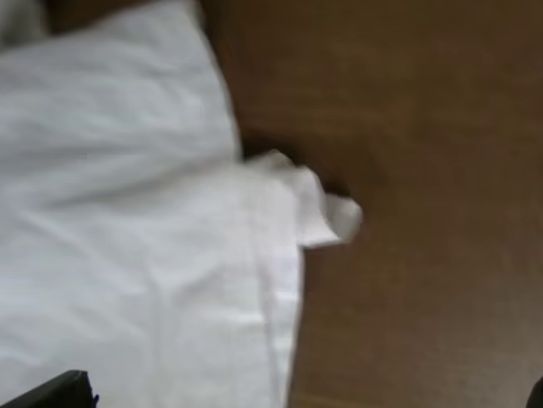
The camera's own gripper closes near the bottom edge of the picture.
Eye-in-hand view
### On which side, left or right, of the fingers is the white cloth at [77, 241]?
Left

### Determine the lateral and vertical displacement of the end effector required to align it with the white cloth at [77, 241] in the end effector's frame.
Left 0.130 meters, down 0.042 meters

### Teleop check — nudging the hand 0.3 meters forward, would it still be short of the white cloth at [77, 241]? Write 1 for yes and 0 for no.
0

